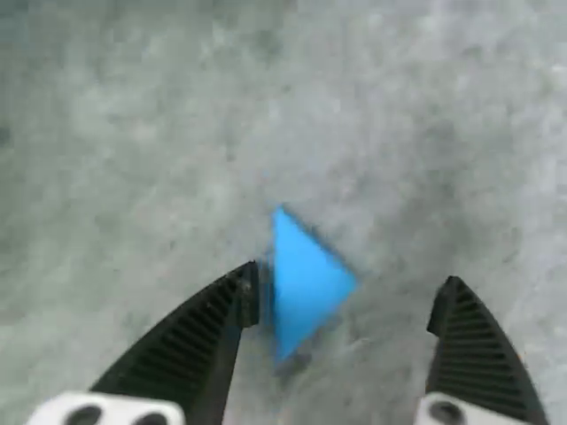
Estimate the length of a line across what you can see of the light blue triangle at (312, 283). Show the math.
Actual size ~ 2.6 cm
Edges: (273, 283), (355, 283)
Apparent size = 355 - 273 = 82 px
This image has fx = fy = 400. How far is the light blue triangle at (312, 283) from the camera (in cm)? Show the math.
Depth = focal length * actual size / apparent size = 400 * 2.6 / 82 = 12.7 cm
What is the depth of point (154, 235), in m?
0.120
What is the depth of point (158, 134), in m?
0.115
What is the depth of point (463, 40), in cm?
12.6
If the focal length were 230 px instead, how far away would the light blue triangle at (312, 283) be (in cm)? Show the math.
Depth = focal length * actual size / apparent size = 230 * 2.6 / 82 = 7.3 cm
